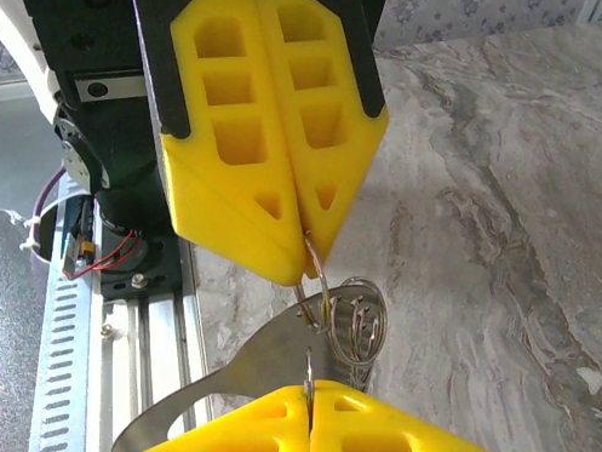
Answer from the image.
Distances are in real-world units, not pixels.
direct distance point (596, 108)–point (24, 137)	715 millimeters
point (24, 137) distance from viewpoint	567 millimeters
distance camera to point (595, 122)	581 millimeters
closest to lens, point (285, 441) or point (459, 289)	Point (285, 441)
